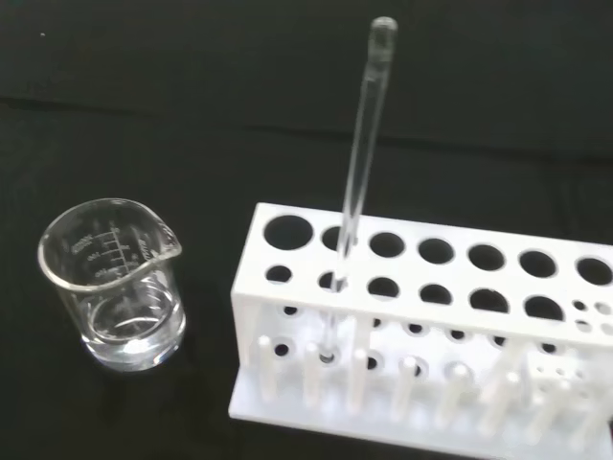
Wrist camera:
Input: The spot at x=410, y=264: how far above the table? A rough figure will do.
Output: approx. 0.09 m
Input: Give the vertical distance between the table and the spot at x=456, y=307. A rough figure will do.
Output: approx. 0.09 m
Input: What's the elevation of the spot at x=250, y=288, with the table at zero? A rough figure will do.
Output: approx. 0.09 m
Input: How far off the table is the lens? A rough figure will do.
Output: approx. 0.35 m
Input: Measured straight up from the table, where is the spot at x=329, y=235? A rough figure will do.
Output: approx. 0.08 m
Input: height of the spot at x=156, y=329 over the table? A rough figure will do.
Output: approx. 0.04 m
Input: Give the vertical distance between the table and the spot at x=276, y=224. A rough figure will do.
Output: approx. 0.08 m
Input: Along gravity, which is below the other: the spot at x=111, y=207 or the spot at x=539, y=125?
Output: the spot at x=539, y=125
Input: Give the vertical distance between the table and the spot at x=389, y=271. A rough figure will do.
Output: approx. 0.09 m
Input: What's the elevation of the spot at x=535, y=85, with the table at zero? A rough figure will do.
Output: approx. 0.00 m
